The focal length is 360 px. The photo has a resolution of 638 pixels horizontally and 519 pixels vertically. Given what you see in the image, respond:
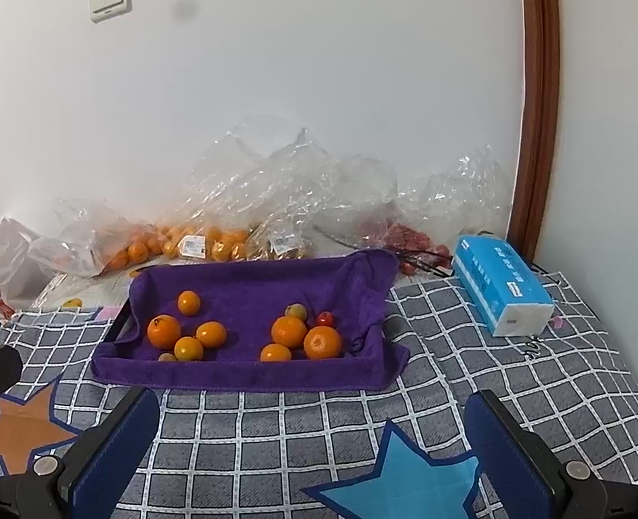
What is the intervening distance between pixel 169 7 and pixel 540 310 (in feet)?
2.470

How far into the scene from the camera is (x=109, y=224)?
526mm

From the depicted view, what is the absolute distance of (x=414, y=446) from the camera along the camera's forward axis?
11.44 inches

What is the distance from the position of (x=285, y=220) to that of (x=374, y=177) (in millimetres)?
170

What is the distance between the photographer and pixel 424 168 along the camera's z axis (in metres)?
0.656

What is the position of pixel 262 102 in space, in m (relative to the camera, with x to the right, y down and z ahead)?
(-0.097, -0.277, 0.589)

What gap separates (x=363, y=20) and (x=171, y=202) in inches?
19.43

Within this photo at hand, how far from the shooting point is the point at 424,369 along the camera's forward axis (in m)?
0.365

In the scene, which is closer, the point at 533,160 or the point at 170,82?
the point at 170,82

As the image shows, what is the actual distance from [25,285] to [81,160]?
297 millimetres

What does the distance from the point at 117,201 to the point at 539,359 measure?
2.548 feet

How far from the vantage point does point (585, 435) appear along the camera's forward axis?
26.0 centimetres

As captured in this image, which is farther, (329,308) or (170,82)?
(170,82)

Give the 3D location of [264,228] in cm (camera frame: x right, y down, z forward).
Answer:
(-9.1, -5.2, 59.1)

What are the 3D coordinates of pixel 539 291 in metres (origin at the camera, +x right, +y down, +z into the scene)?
(0.283, 0.035, 0.400)

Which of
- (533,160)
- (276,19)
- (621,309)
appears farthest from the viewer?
(533,160)

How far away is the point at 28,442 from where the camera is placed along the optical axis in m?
0.264

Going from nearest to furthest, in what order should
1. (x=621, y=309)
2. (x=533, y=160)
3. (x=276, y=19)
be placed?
(x=621, y=309)
(x=276, y=19)
(x=533, y=160)

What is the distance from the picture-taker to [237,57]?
546 millimetres

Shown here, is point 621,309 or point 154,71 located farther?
point 154,71

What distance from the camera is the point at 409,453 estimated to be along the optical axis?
0.286 meters

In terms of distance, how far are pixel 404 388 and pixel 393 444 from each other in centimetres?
7.1

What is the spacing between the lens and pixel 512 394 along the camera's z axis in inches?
12.87
